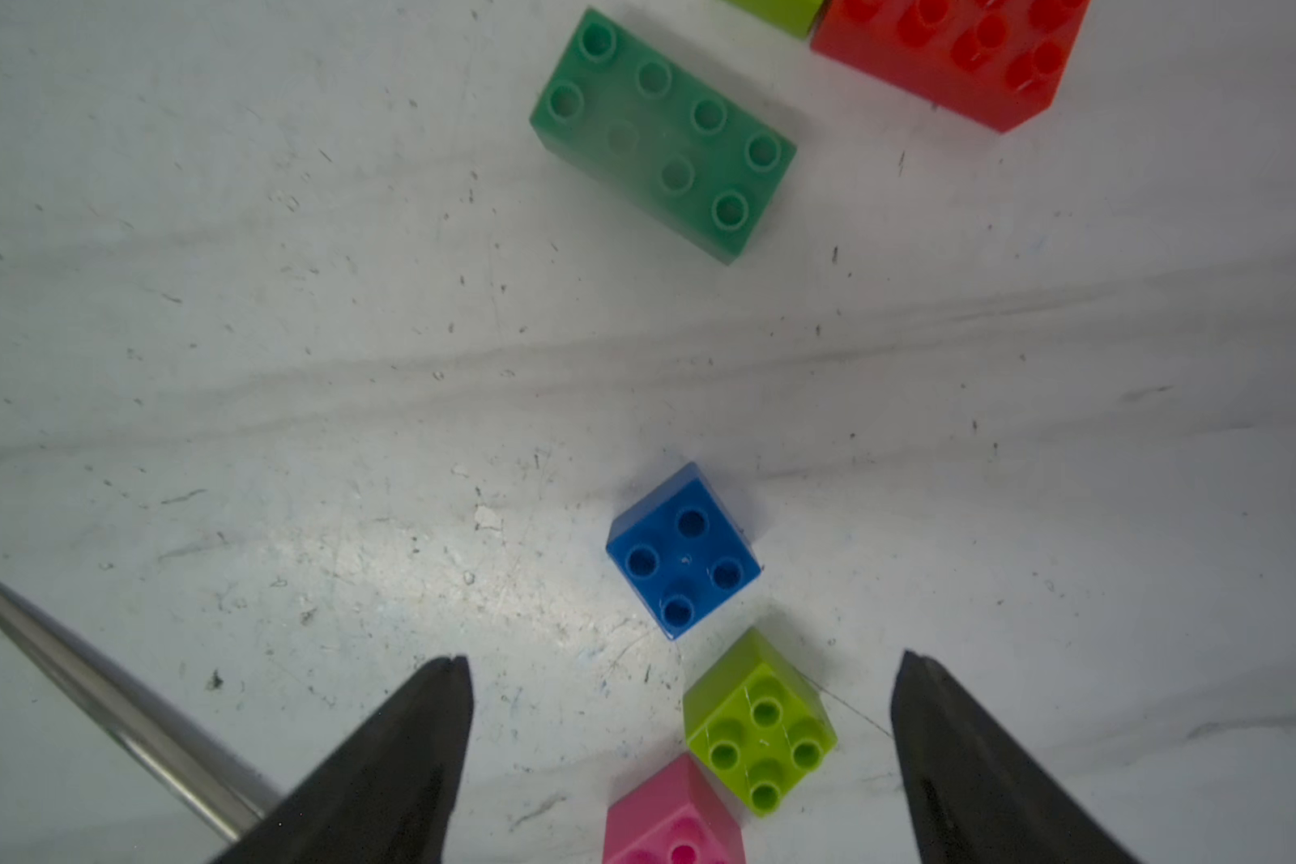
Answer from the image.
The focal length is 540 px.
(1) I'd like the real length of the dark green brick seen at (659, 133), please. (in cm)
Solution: 6
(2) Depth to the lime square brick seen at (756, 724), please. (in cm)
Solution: 15
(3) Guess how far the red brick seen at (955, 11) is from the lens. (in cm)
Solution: 14
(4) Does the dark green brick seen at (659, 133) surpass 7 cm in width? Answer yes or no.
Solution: No
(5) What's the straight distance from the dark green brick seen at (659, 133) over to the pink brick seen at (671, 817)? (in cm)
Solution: 18
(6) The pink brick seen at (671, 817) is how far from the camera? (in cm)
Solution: 16
